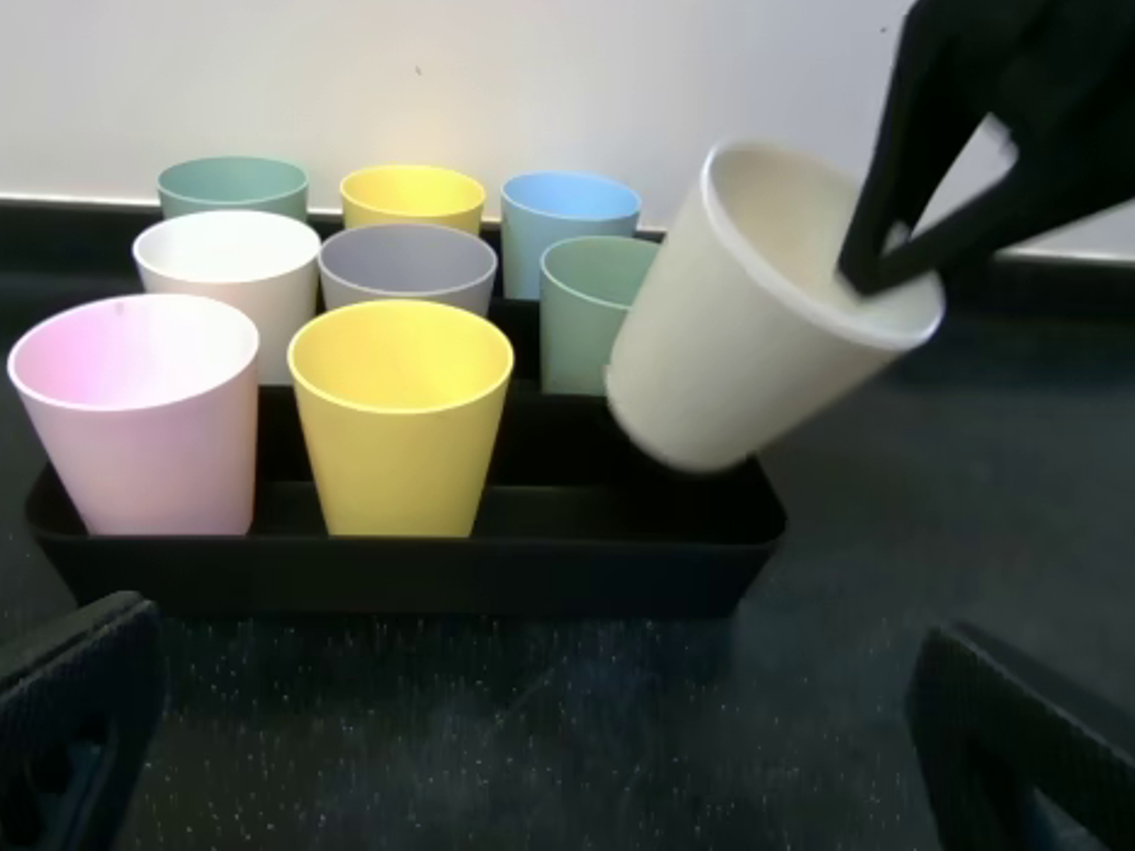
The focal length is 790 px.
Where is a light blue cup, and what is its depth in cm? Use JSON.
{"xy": [569, 198], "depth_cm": 44.8}
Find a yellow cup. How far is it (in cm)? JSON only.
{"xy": [402, 363], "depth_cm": 29.3}
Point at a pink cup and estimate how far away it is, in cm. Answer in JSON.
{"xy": [132, 373], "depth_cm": 28.6}
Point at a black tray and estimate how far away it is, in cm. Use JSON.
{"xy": [591, 550], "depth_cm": 26.6}
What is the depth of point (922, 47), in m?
0.194
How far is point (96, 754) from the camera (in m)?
0.085
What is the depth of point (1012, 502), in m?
0.372
